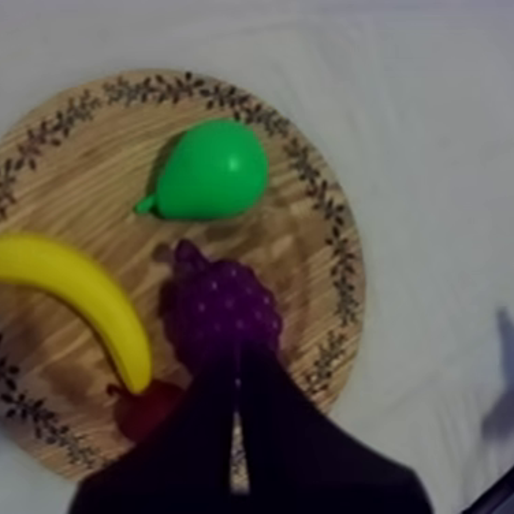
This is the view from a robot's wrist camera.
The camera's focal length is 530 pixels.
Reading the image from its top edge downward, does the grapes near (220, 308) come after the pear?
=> yes
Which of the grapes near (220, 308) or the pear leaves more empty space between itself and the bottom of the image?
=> the pear
